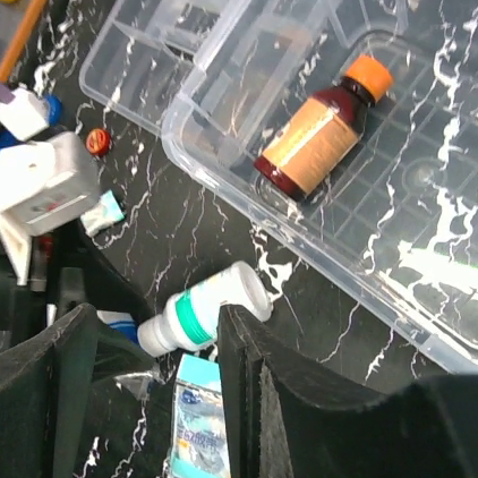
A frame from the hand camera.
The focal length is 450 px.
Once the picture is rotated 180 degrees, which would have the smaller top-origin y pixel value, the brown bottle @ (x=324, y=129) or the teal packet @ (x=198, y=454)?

the teal packet

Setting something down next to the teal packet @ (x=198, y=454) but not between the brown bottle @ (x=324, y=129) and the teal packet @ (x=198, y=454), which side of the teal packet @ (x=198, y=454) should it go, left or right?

left

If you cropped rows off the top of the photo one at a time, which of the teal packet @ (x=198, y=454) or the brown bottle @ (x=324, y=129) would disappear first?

the brown bottle

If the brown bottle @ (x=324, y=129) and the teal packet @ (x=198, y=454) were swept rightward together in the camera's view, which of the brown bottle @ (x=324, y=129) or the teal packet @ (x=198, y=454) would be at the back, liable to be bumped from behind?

the teal packet

